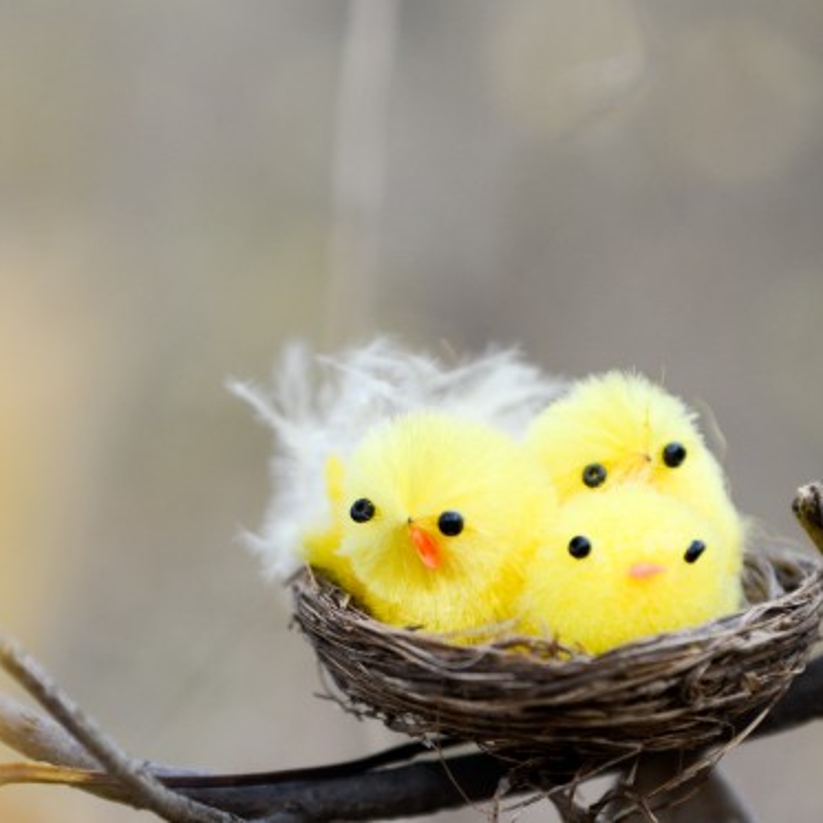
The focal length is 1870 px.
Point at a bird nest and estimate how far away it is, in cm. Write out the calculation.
Pixel: (574, 682)
Edge pixels: (332, 682), (804, 660)
Size in pixels = sqrt((804 - 332)^2 + (682 - 660)^2) = 473 px
Physical size ≈ 5.5 cm
Depth = focal length * physical size / size in pixels = 1870 * 5.5 / 473 = 21.7 cm
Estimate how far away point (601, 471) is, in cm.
25.6
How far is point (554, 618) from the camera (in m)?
0.247
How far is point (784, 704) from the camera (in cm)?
22.4
